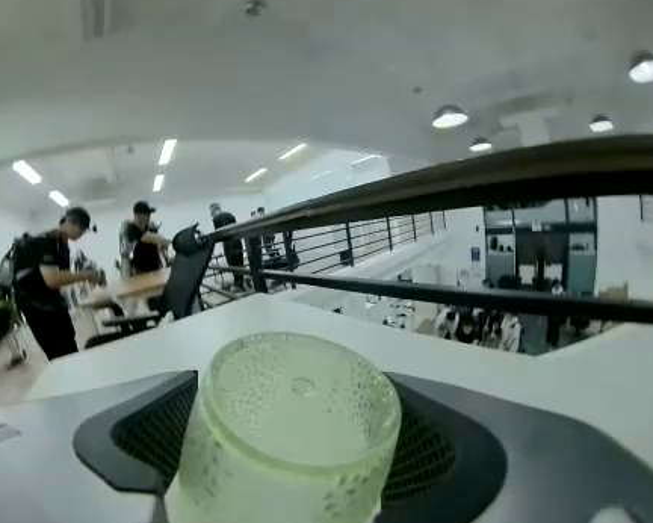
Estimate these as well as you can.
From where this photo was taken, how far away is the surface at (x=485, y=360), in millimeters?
255
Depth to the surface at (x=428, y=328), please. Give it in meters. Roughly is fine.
4.60
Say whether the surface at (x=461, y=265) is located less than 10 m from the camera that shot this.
Yes
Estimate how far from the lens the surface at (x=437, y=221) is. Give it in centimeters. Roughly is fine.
608
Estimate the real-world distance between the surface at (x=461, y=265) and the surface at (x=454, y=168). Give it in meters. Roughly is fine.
6.96
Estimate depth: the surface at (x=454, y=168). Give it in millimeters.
354
